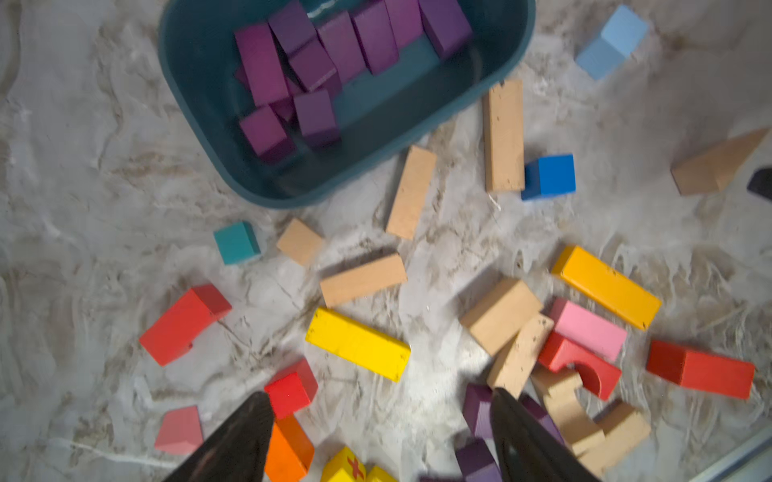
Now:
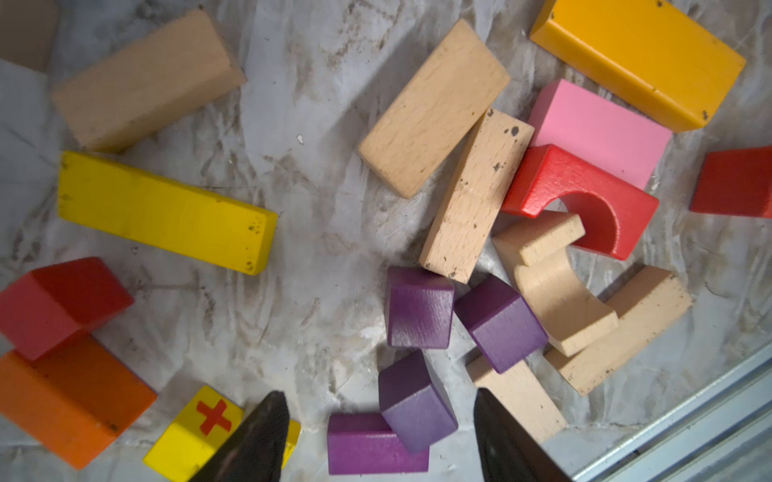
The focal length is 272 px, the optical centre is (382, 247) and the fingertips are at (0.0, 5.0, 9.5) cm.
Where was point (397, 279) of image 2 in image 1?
[478, 395]
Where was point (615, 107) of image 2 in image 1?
[596, 316]
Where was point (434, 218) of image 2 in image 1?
[497, 358]
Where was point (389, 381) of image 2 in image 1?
[464, 457]
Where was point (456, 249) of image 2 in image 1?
[511, 380]
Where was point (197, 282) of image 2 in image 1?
[356, 379]
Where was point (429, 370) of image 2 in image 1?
[491, 454]
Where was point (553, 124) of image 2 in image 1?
[564, 322]
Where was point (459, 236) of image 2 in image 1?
[513, 373]
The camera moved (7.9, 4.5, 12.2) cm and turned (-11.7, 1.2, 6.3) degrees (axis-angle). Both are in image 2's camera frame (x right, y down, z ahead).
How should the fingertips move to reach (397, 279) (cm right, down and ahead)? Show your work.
In image 1: (478, 395)
Lens distortion: small
With the camera's turn undone = (478, 395) rotated by (11.7, -1.2, -6.3) degrees = (476, 319)
Parallax in x = 476 − 397 = 79 px
Pixels from centre = 476 − 382 = 94 px
Depth = (focal length × move right − pixels from centre × move ahead) ÷ parallax = (272 × 7.9 − 94 × 12.2) ÷ 79 = (2148.8 − 1146.8) ÷ 79 = 1002 ÷ 79 = 12.7 cm
Right of the camera = (x − centre x) × depth ÷ focal length = (397 − 382) × 12.7 ÷ 272 = 0.7 cm
Down from the camera = (y − centre y) × depth ÷ focal length = (279 − 247) × 12.7 ÷ 272 = 1.5 cm
Offset = (right, down, depth) − fingertips = (0.7, 1.5, 12.7) − (0.0, 5.0, 9.5) = (0.7, -3.5, 3.2) cm
If I closed now, would that point be between the fingertips? no
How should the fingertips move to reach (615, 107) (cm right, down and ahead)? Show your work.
In image 1: (596, 316)
Lens distortion: small, but non-square pixels can throw off triangulation
Depth by eye ≈ 12.1 cm
Right of the camera ≈ 10.4 cm
Down from the camera ≈ -5.9 cm
Offset = (right, down, depth) − fingertips = (10.4, -5.9, 12.1) − (0.0, 5.0, 9.5) = (10.4, -10.9, 2.6) cm
If I closed now, would that point be between the fingertips? no
